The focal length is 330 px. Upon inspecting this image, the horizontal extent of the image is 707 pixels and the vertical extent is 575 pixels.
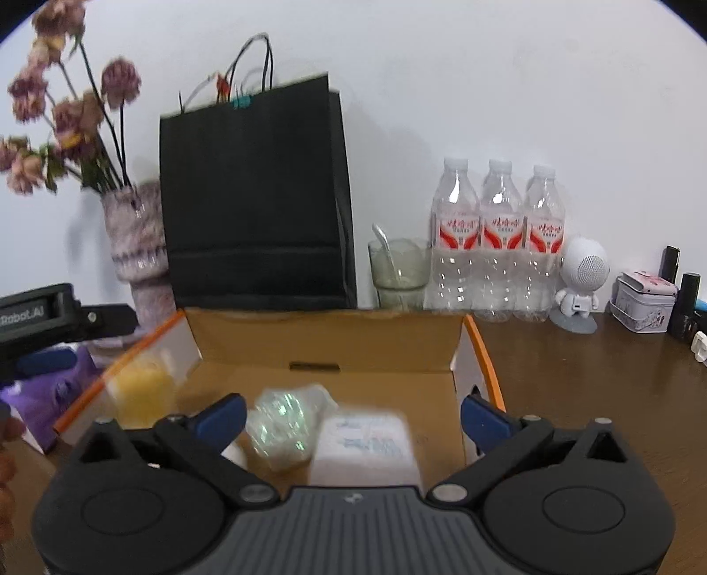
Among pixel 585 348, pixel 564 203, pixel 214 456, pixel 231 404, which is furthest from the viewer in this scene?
pixel 564 203

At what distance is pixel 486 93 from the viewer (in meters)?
0.355

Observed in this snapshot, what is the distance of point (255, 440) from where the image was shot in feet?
0.769

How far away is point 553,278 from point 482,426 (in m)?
0.400

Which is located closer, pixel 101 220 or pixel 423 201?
pixel 423 201

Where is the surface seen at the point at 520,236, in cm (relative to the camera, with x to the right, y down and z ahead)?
(22.2, -10.9, 39.1)

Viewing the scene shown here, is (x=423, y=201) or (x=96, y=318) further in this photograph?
(x=423, y=201)

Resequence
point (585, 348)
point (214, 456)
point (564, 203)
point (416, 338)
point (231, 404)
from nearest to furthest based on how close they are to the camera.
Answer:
point (214, 456) < point (231, 404) < point (416, 338) < point (585, 348) < point (564, 203)

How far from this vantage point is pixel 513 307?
1.490 ft

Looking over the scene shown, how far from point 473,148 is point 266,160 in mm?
281

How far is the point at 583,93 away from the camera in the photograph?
315mm

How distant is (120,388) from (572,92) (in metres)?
0.687

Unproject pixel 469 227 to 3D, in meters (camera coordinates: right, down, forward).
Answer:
(0.148, -0.117, 0.397)

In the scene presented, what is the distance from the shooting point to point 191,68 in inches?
15.02

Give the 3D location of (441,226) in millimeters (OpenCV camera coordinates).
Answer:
(113, -119, 406)

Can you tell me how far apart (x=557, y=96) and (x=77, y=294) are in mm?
1108

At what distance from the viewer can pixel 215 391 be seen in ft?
1.113

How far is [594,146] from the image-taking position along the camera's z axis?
0.350 m

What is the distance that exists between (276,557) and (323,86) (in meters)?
0.379

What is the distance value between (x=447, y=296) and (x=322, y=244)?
194 millimetres

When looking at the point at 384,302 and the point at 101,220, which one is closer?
the point at 384,302

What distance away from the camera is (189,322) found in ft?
1.221

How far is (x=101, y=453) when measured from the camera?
64 millimetres
